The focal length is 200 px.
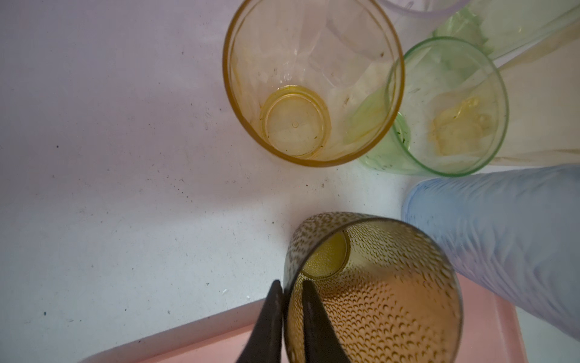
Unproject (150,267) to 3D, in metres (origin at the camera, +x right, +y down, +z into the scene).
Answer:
(-0.112, 0.067, 0.162)

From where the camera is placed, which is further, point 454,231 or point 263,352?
point 454,231

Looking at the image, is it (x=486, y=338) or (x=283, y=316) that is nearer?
(x=283, y=316)

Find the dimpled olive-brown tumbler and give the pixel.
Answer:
(376,298)

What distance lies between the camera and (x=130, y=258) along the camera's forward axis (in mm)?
161

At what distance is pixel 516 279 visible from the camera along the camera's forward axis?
0.10 m

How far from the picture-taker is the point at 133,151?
16.4cm

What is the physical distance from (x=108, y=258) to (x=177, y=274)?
0.05 metres

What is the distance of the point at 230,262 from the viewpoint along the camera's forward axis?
170 mm

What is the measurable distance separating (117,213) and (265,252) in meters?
0.12

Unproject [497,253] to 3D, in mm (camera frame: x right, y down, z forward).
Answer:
(109, 37, 107)

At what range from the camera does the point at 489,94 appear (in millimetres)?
123

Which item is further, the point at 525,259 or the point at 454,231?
the point at 454,231

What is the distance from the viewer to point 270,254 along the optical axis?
174 millimetres

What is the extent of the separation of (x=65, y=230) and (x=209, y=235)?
0.11 meters

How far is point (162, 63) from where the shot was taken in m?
0.17

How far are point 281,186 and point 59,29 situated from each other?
0.696ft

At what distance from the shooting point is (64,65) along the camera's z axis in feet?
0.53
